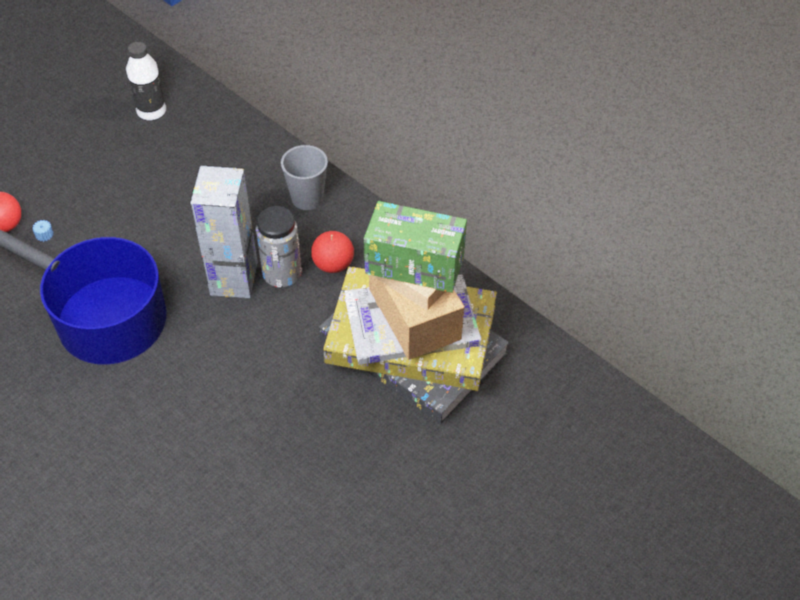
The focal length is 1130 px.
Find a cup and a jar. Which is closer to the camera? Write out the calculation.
Cup: at (305, 175), depth ≈ 187.6 cm
Jar: at (278, 246), depth ≈ 168.5 cm
Compare the depths: 168.5 < 187.6
Closer to the camera: jar
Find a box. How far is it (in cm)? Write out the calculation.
Pixel: (415, 246)
Opposite edges: (365, 236), (463, 257)
Size in pixels = sqrt((463 - 365)^2 + (257 - 236)^2) = 100 px
Physical size ≈ 13.3 cm
Distance = focal length * physical size / size in pixels = 1130 * 13.3 / 100 = 150.3 cm
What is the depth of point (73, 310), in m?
1.736
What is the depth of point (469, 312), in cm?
164.1
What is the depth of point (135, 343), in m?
1.666
